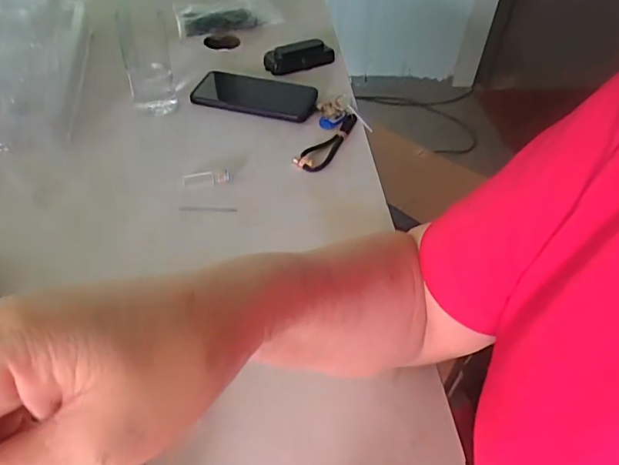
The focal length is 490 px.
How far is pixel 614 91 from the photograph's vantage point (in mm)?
239

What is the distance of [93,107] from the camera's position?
62.5 centimetres

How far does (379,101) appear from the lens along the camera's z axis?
2639 millimetres

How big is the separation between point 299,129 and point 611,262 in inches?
20.12

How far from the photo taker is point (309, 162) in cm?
60.4

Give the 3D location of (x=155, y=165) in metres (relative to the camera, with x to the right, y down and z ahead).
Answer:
(-0.203, -0.089, 0.653)

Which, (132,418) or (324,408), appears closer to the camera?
(132,418)

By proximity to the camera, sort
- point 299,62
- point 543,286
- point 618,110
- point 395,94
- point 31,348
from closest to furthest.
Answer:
1. point 31,348
2. point 618,110
3. point 543,286
4. point 299,62
5. point 395,94

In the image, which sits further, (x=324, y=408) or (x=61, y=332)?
(x=324, y=408)

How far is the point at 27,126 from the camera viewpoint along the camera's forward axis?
591mm

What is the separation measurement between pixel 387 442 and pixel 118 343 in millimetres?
276

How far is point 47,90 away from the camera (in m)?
0.579

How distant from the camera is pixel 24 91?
56.9cm

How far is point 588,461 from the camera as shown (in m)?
0.207

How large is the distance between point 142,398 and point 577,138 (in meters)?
0.236

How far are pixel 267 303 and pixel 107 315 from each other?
0.068 m

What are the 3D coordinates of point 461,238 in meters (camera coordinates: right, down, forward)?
(0.099, 0.004, 0.320)

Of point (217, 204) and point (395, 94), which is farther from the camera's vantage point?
point (395, 94)

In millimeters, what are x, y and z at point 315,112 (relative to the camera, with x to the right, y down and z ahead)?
(8, -168, 692)

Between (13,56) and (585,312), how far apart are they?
60.0 cm

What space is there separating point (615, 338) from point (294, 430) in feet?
0.783

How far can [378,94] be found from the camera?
265.0 centimetres

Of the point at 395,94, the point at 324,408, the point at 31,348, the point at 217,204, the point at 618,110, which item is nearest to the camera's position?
the point at 31,348
